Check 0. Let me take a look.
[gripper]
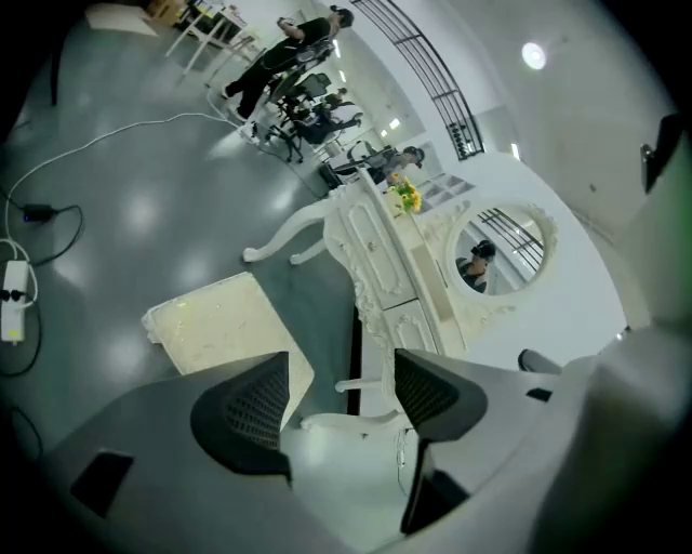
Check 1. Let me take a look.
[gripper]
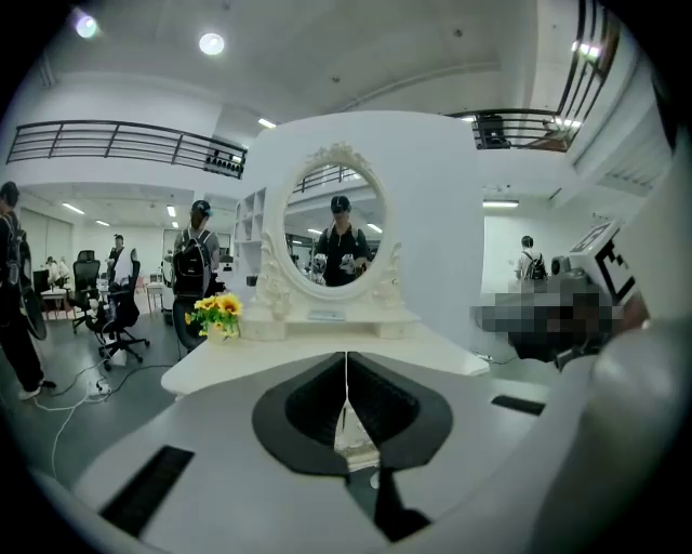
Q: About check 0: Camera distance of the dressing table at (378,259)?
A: 0.52 metres
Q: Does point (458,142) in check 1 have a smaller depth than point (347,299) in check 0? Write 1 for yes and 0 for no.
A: 1
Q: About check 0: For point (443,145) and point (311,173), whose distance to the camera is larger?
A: point (443,145)
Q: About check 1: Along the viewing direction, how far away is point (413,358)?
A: 0.49 metres
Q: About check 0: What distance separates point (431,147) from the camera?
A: 2.78 metres
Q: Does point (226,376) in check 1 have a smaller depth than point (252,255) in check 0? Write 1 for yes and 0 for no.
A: 1
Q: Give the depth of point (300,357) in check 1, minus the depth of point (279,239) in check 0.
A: -0.26 metres
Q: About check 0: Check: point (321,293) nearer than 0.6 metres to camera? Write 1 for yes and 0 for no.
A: 0
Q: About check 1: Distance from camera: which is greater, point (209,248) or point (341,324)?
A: point (209,248)
